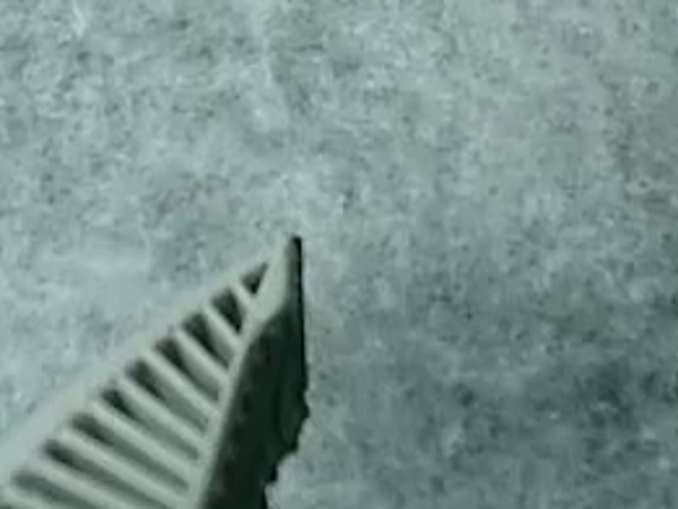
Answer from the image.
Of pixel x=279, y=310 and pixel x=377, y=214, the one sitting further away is pixel x=377, y=214.
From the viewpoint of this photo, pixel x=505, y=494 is 137 mm away.
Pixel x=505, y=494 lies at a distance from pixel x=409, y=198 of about 36 mm.
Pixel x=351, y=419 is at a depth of 140 mm.
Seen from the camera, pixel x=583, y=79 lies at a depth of 140 mm.
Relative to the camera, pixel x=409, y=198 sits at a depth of 141 mm.
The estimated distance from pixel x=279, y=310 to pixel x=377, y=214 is 39 mm.
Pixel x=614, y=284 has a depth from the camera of 138 mm.
